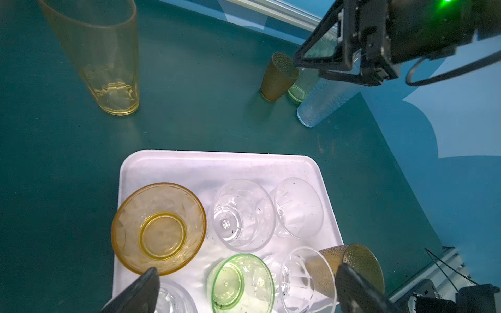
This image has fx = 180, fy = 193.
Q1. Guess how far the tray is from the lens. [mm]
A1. around 290 mm

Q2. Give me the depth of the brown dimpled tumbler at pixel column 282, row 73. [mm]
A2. around 367 mm

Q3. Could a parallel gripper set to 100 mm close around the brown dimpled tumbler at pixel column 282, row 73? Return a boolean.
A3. true

